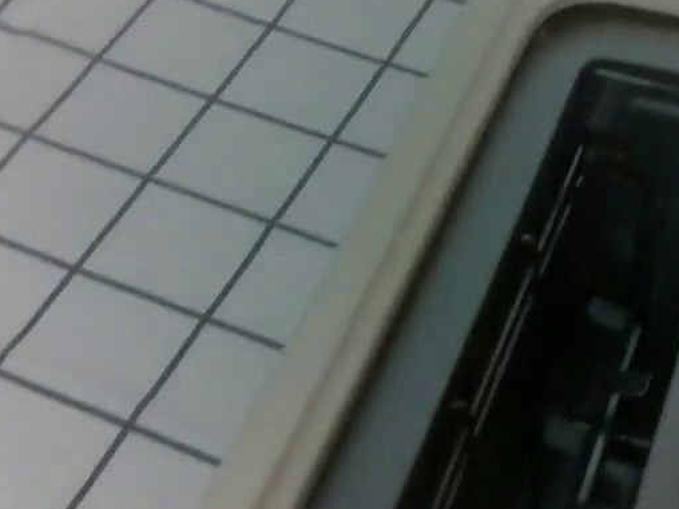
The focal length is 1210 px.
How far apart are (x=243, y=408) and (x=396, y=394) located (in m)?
0.197

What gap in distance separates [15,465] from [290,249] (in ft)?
0.342

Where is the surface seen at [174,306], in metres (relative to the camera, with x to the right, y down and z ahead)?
(-0.051, 0.016, 0.392)

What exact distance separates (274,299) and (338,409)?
0.219 m

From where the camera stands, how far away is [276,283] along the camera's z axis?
39.0 centimetres

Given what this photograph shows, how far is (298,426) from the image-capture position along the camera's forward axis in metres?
0.168

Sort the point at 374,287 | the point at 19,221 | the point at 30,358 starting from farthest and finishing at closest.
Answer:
the point at 19,221
the point at 30,358
the point at 374,287

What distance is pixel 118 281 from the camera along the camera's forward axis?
0.403 metres

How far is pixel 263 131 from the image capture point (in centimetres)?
43.2

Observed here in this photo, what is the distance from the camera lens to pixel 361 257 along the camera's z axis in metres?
0.184

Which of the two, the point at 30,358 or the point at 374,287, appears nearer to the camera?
the point at 374,287

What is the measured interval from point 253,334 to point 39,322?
7.1 cm

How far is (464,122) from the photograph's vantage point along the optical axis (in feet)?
0.638

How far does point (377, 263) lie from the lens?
18.2 centimetres

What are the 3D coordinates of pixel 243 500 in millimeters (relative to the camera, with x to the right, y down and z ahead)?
(-13, 33, 164)

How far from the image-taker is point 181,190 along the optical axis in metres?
0.423

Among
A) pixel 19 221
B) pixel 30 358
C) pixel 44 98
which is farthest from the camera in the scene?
pixel 44 98

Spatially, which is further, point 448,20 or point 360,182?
point 448,20

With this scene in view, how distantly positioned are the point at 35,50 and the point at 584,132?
327mm

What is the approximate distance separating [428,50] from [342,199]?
7.4cm

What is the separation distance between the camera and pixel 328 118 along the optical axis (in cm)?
43.2

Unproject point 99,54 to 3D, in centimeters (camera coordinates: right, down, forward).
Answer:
(-8.9, -7.5, 47.3)
